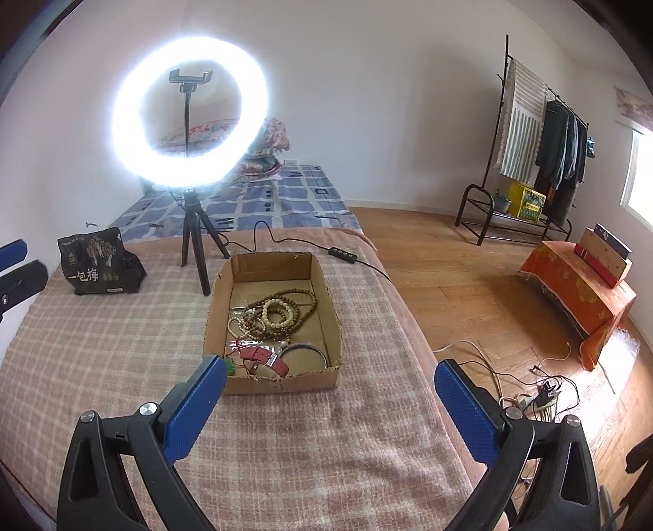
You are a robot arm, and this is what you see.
If I'm looking through this camera, how far away is the point at (216, 125) (centimeters)? Tell me briefly. Answer: About 94.0 centimetres from the camera.
Say the depth of the point at (306, 474). In centimeters, please. Answer in a sentence. Answer: It's roughly 22.3 centimetres from the lens.
Need the farther of the point at (222, 287) and the point at (329, 132) from the camera. Tell me briefly. Answer: the point at (329, 132)
Depth of the point at (405, 330) from the viewer (centimeters)? Tell me briefly. Answer: 43.7 centimetres, roughly.
distance camera the point at (302, 94)
In centimeters, please. Tell me briefly. Answer: Somewhere near 127.1 centimetres.
